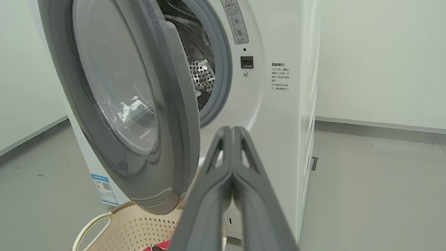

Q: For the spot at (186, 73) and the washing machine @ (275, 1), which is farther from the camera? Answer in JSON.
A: {"estimate": "washing machine @ (275, 1)"}
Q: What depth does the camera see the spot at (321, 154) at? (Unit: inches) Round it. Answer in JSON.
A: {"estimate_in": 41}
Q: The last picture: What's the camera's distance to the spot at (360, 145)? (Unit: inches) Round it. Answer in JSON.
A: {"estimate_in": 42}
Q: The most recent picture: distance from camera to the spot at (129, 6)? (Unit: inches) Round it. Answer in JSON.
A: {"estimate_in": 10}
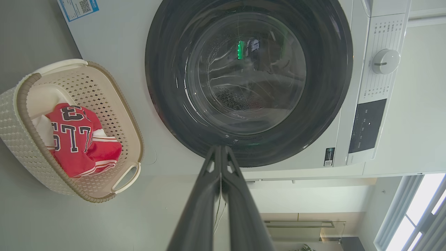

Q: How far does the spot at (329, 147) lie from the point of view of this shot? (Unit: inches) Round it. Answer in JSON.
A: {"estimate_in": 20}
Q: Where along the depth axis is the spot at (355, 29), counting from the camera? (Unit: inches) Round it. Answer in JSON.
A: {"estimate_in": 14}
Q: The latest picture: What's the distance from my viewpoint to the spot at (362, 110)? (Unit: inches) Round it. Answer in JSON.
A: {"estimate_in": 18}
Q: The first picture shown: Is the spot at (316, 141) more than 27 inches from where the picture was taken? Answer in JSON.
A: {"estimate": true}
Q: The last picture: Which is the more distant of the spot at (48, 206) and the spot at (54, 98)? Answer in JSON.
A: {"estimate": "spot at (48, 206)"}
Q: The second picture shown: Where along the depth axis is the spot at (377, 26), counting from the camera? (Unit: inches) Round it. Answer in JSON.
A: {"estimate_in": 14}
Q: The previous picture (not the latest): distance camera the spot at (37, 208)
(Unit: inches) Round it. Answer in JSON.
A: {"estimate_in": 35}
